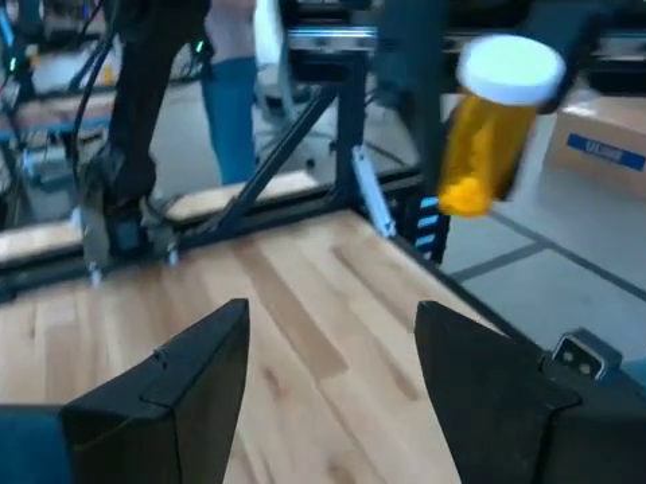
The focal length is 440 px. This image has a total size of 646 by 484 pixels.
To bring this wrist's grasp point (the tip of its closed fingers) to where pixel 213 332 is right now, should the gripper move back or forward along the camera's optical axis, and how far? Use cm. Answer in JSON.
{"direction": "back", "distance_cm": 2.7}

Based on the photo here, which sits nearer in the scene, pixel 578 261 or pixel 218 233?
pixel 218 233

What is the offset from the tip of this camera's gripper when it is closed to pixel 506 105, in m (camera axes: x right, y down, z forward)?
(0.054, -0.064, 0.032)

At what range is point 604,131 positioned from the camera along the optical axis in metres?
2.940

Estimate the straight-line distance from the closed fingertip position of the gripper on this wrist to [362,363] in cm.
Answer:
37.9

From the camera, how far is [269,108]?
3080 millimetres

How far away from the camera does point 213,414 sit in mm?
73

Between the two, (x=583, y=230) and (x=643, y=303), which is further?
(x=583, y=230)

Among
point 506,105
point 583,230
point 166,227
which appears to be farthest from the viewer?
point 583,230

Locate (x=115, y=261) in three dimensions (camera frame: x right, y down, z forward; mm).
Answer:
(-289, 27, 589)

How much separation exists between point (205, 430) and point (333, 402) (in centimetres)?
38.1

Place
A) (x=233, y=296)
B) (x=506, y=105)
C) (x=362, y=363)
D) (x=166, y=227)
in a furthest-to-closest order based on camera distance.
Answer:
(x=166, y=227) → (x=233, y=296) → (x=362, y=363) → (x=506, y=105)

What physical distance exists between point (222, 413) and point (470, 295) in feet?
1.762

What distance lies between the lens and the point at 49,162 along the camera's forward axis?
248.6cm

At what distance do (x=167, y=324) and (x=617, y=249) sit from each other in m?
2.606

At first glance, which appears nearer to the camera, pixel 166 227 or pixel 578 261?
pixel 166 227

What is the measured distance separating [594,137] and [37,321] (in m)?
3.399

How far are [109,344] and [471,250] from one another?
2.170 metres

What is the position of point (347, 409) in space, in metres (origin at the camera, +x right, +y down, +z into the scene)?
(0.023, 0.162, 0.421)

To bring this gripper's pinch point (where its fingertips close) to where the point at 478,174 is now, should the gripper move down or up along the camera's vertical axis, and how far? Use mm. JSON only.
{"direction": "up", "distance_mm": 44}

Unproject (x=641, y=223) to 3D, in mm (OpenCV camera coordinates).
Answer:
(1888, -107, 2665)

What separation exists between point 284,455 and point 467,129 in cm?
33.1

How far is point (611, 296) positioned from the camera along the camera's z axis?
82.07 inches

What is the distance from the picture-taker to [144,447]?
0.047 metres

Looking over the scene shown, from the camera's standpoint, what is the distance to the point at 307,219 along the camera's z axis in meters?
0.735

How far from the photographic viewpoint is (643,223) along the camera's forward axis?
2.665m

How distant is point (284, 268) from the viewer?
2.025 ft
